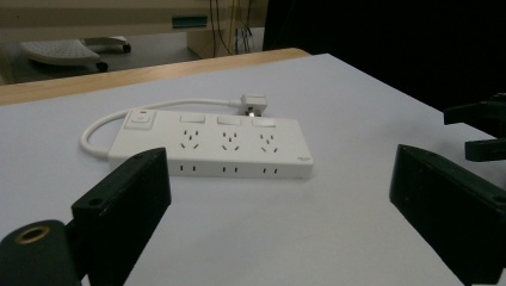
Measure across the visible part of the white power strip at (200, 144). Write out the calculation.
Actual size ≈ 21.1 cm
Edges: (116, 139), (310, 152)
Size in the image = sqrt((310 - 116)^2 + (152 - 139)^2) = 194 px
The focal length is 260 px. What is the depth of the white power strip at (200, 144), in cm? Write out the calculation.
Depth = focal length * actual size / size in the image = 260 * 21.1 / 194 = 28.3 cm
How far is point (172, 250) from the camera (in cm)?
21.0
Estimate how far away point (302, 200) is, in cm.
27.2
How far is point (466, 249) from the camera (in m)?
0.068
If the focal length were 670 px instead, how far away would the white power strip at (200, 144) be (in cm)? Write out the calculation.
Depth = focal length * actual size / size in the image = 670 * 21.1 / 194 = 72.9 cm
